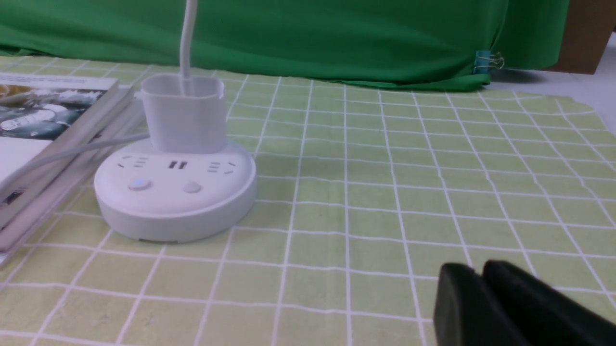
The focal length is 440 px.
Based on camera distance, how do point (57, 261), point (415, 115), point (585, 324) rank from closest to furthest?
1. point (585, 324)
2. point (57, 261)
3. point (415, 115)

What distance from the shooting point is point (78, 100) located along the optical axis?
447 millimetres

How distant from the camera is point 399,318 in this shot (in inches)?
11.70

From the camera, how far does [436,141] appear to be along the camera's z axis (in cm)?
50.2

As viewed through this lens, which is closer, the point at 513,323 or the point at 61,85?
the point at 513,323

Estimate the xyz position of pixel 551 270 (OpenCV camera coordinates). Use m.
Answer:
(0.191, 0.073, 0.343)

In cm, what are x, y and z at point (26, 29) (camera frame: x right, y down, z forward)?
(-41.3, -21.9, 64.1)

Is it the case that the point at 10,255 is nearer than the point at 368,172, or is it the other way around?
the point at 10,255

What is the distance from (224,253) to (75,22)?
48.4cm

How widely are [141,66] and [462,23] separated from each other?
45.4 centimetres

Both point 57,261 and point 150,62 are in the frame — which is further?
point 150,62

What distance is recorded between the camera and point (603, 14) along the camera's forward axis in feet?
2.13

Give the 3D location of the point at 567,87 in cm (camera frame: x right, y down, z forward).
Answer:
(39.3, -13.7, 66.3)

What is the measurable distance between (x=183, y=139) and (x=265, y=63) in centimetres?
27.3

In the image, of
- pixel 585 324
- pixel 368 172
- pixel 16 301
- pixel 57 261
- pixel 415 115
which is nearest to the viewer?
pixel 585 324

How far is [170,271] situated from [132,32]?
44.1 centimetres

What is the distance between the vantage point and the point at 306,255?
34.0 centimetres

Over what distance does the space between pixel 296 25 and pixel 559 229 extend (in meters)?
0.41

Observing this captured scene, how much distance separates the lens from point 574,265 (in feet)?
1.15

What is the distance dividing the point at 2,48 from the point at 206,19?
1.040 feet

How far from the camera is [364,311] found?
0.984 ft

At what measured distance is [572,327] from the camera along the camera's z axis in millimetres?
87

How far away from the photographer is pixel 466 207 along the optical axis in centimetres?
40.2
